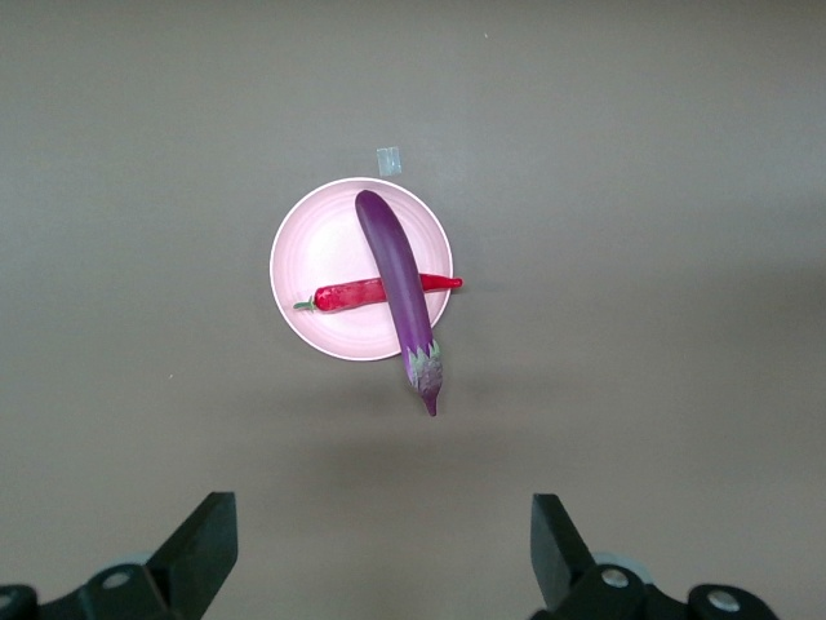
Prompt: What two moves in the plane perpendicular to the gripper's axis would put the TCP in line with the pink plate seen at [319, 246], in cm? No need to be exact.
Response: You'd move 10 cm to the left and 10 cm up.

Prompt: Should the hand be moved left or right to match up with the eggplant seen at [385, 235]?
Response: Should be left.

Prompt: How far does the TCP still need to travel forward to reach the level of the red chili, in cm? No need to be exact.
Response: About 39 cm along the axis.

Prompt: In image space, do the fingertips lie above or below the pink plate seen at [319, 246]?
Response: The fingertips appear below the pink plate seen at [319, 246] in the frame.

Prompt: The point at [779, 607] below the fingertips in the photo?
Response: Yes.

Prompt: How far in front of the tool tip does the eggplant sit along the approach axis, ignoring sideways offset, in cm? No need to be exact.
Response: Estimated 36 cm.

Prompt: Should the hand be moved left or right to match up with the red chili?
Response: left

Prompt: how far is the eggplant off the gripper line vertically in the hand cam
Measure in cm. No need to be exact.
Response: A correction of 11 cm up.

